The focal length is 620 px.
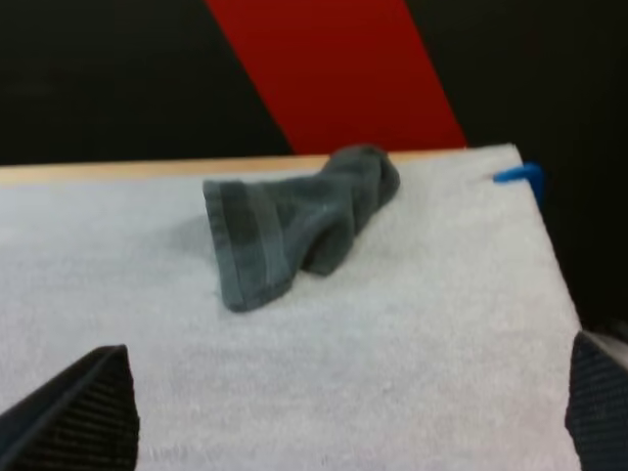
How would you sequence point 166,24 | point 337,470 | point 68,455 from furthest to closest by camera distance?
point 166,24
point 337,470
point 68,455

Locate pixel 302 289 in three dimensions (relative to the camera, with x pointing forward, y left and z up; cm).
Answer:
(57.7, 1.1, -5.0)

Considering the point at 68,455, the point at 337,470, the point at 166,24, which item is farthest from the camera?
the point at 166,24

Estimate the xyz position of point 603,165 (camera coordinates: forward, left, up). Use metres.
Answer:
(0.929, -0.429, 0.104)

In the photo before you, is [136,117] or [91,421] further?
[136,117]

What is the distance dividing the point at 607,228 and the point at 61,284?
0.811 meters

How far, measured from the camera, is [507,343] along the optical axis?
49.8 cm

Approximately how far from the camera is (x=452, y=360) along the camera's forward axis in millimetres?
489

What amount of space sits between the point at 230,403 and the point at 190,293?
0.145 meters

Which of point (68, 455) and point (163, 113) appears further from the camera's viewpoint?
point (163, 113)

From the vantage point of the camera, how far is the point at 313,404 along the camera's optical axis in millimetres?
467

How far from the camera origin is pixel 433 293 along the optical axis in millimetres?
555

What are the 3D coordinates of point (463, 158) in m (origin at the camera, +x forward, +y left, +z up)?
(0.740, -0.177, 0.091)

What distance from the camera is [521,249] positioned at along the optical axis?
0.595 metres

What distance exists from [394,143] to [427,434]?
1.761 feet

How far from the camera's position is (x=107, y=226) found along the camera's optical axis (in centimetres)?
69.5

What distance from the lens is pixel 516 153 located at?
2.422ft

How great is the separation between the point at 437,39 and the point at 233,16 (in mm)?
266

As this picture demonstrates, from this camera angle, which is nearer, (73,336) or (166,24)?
(73,336)

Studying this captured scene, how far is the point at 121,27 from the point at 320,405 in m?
0.635

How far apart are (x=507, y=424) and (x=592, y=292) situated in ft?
2.387

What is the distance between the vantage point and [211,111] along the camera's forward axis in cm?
93.1

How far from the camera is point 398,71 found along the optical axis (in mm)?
837
